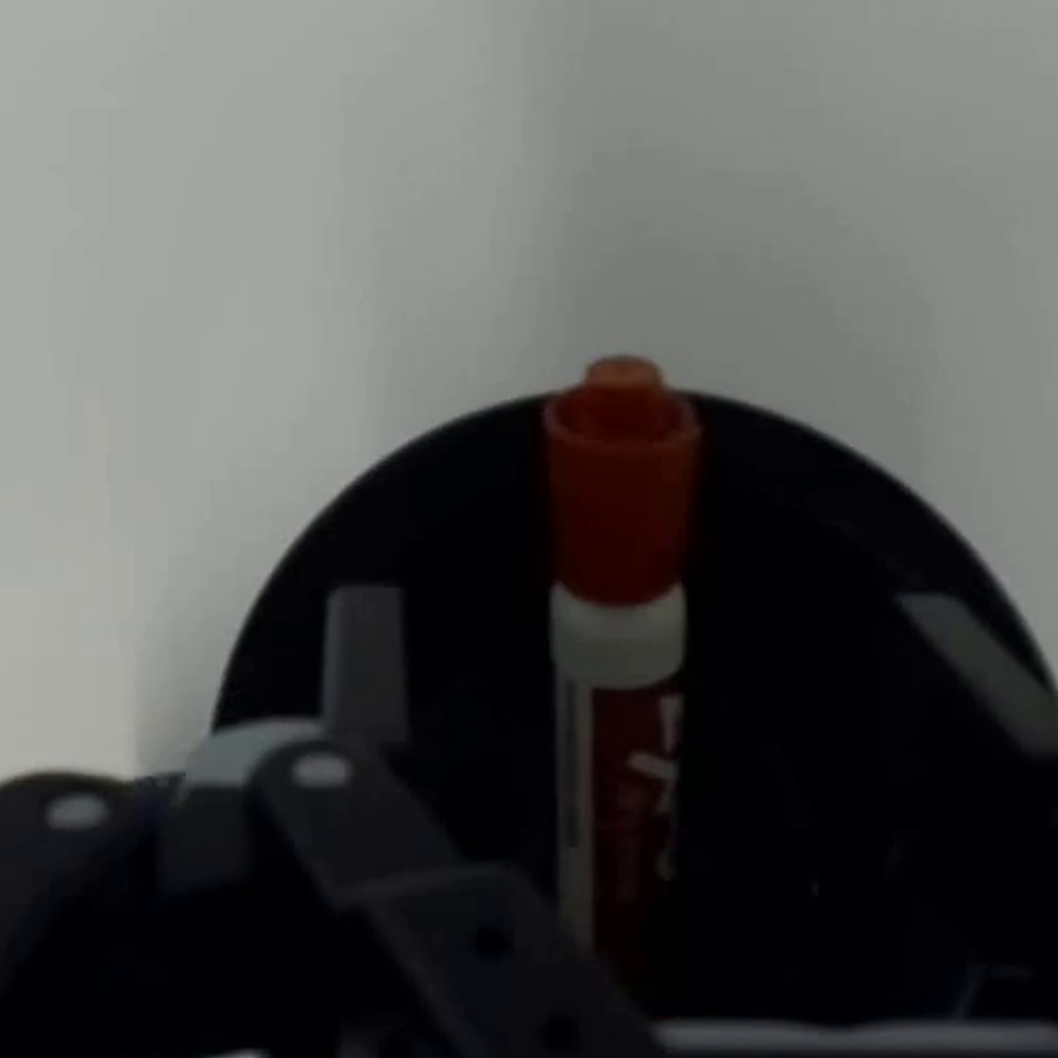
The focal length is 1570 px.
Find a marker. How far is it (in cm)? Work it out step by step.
Pixel: (620, 419)
Edges: (555, 674), (681, 670)
Size in pixels = √((681 - 555)² + (674 - 670)²) = 126 px
Physical size ≈ 1.4 cm
Distance = focal length · physical size / size in pixels = 1570 · 1.4 / 126 = 17.4 cm
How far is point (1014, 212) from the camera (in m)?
0.31
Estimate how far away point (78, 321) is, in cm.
30.9
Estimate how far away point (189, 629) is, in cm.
29.0
